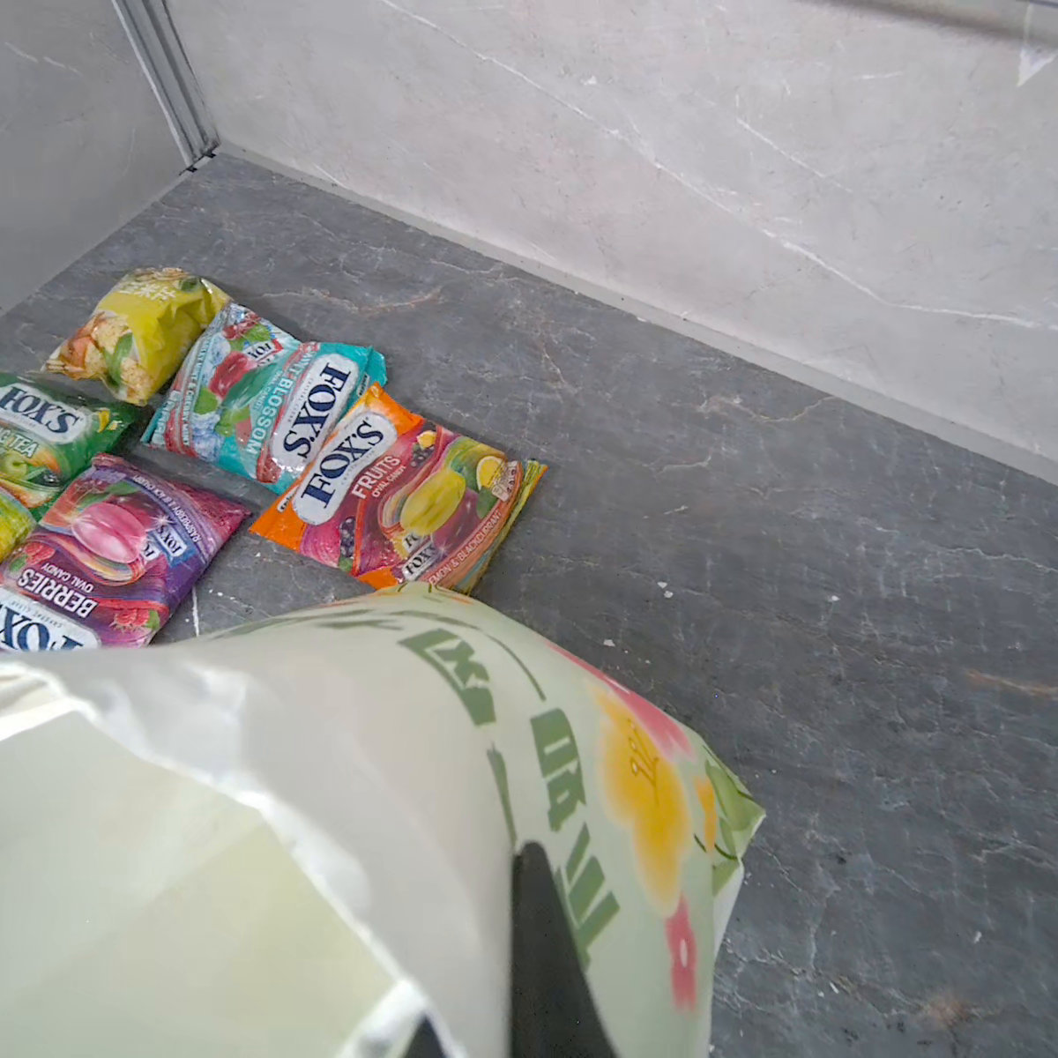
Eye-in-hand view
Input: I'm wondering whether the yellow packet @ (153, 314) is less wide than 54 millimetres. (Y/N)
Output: N.
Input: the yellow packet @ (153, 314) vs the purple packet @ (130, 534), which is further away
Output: The yellow packet.
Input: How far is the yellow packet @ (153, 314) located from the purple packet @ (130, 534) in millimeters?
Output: 170 millimetres.
